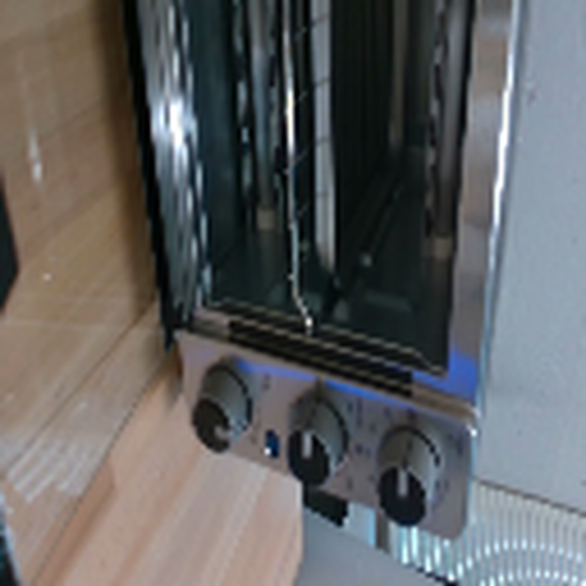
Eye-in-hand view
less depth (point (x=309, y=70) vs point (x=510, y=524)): Point (x=309, y=70).
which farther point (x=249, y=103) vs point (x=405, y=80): Point (x=405, y=80).
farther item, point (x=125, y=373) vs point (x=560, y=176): Point (x=560, y=176).
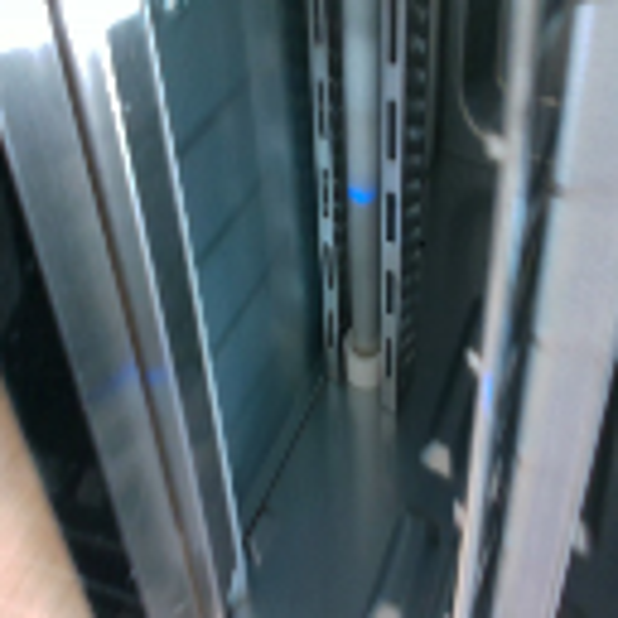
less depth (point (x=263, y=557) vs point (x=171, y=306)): Point (x=171, y=306).
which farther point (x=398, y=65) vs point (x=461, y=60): Point (x=461, y=60).
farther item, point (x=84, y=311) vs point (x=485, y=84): Point (x=485, y=84).
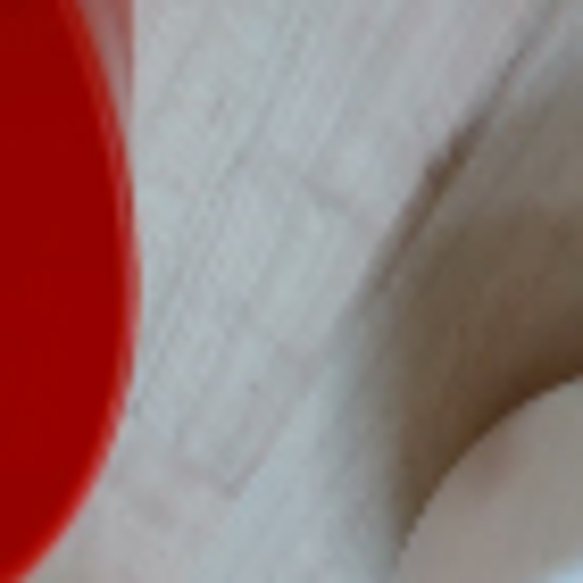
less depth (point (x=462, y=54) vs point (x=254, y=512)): Point (x=462, y=54).
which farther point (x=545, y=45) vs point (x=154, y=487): Point (x=154, y=487).
